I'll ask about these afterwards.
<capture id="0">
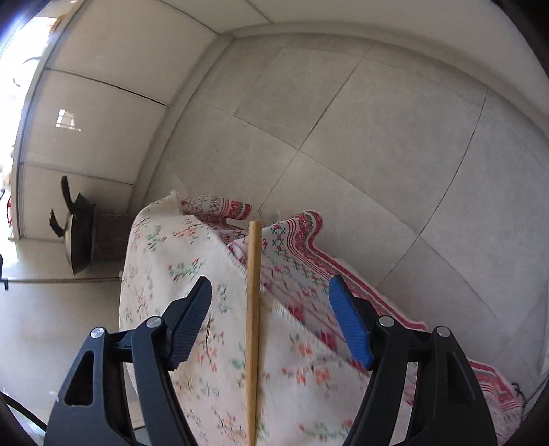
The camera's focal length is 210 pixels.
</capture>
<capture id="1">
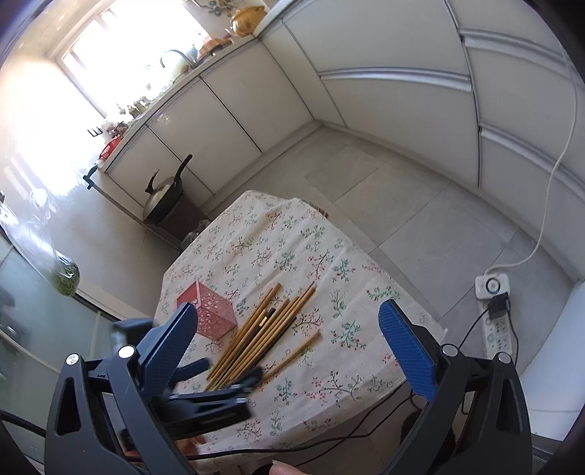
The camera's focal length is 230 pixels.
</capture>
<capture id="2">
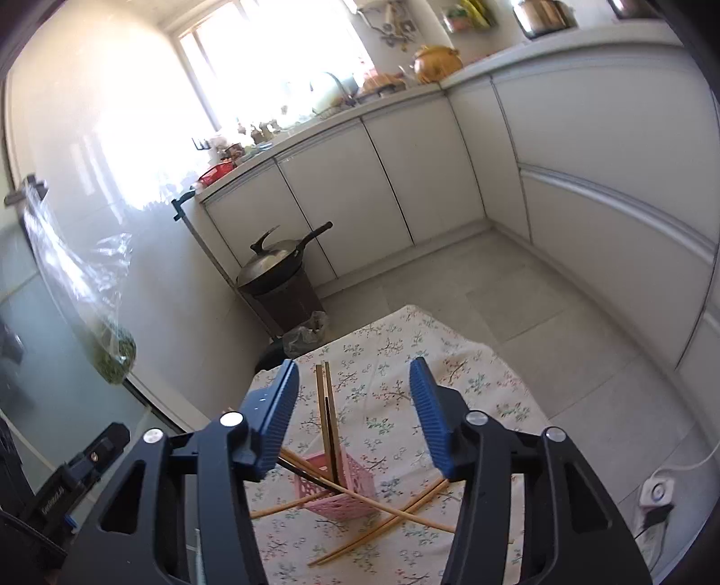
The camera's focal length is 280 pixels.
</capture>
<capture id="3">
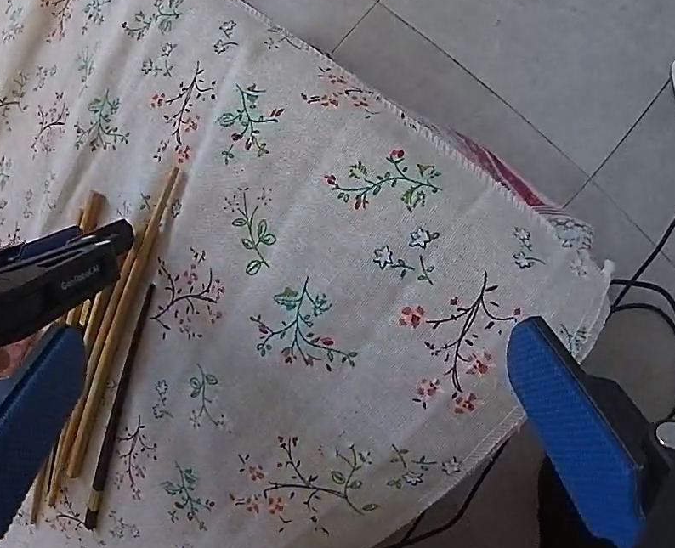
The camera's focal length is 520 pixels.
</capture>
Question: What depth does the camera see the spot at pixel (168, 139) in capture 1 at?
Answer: 42.2 inches

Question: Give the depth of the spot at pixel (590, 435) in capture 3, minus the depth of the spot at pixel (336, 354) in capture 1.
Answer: -8.3 inches

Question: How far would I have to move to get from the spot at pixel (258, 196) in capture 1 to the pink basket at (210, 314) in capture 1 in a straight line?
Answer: 16.2 inches

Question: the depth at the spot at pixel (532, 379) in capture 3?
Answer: 4.2 inches

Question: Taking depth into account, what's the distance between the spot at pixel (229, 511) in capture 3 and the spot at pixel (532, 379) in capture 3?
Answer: 8.7 inches

